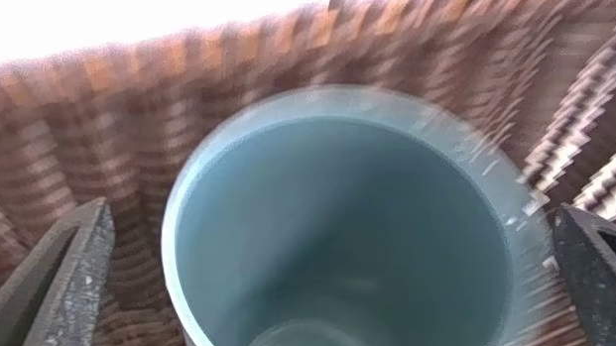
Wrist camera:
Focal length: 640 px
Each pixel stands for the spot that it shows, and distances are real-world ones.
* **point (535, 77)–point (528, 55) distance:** 12 millimeters
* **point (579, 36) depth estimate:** 218 millimeters
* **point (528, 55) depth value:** 220 millimeters
